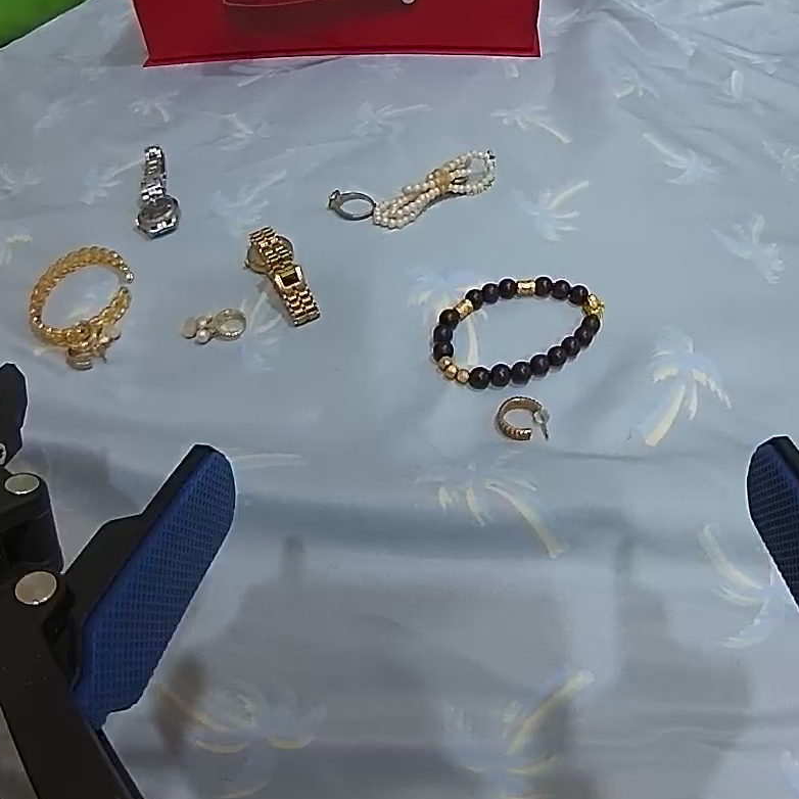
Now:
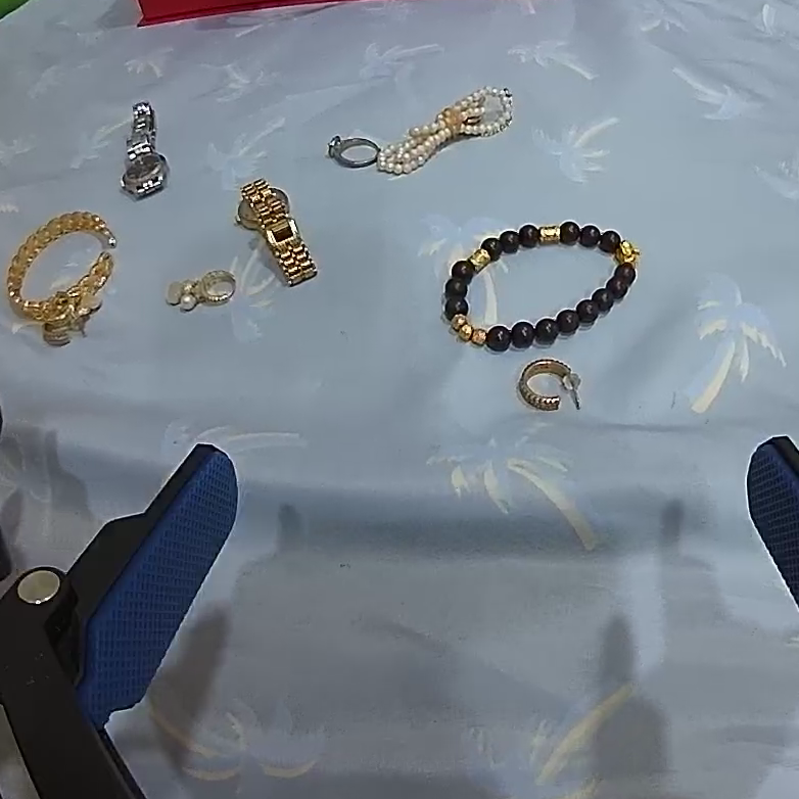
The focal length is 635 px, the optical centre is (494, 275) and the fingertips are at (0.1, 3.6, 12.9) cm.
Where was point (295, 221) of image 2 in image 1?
[300, 267]
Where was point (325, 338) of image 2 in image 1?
[323, 373]
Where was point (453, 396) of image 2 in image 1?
[436, 426]
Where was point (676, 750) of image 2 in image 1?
[630, 731]
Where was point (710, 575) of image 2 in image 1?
[660, 583]
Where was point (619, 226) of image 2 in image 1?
[587, 282]
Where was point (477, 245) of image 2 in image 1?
[461, 296]
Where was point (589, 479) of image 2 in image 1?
[554, 499]
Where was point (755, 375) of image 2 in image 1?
[702, 414]
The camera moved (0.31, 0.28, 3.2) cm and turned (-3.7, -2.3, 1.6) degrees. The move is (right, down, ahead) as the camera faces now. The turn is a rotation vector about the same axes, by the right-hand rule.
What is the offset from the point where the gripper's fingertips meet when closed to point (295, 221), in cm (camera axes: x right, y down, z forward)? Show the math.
Same point in image 1: (300, 267)
Lens distortion: small
Without the rotation = (300, 267) rotated by (3.7, 2.3, -1.6) degrees = (326, 231)
Parallax in x = 326 - 295 = 31 px
Pixels from centre = 326 - 494 = -168 px
Depth = (focal length · move right - pixels from centre · move ahead) / parallax = (635 · 0.31 - (-168) · 3.2) / 31 = (196.85 - (-537.6)) / 31 = 734.45 / 31 = 23.7 cm
Right of the camera ≈ -7.7 cm
Down from the camera ≈ -2.1 cm
Offset = (right, down, depth) - fingertips = (-7.7, -2.1, 23.7) - (0.1, 3.6, 12.9) = (-7.8, -5.7, 10.8) cm
Between the fingers? no
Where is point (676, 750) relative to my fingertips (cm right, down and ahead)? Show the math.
Same point in image 1: (630, 731)
Lens distortion: too large to triangulate
Depth ≈ 12.1 cm
Right of the camera ≈ 4.6 cm
Down from the camera ≈ 11.9 cm
Offset = (right, down, depth) - fingertips = (4.6, 11.9, 12.1) - (0.1, 3.6, 12.9) = (4.5, 8.3, -0.8) cm
Between the fingers? no
